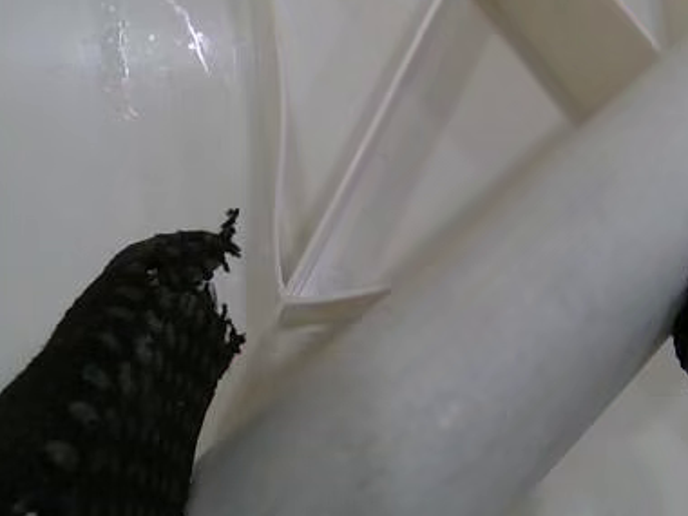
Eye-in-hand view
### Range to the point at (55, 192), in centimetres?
12.7 centimetres

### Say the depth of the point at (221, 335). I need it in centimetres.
8.8 centimetres

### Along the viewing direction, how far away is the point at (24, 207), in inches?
4.9 inches

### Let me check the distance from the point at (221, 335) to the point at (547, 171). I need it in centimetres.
5.0 centimetres

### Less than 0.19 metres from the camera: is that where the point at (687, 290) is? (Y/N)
Y

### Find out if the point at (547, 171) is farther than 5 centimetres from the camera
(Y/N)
Y

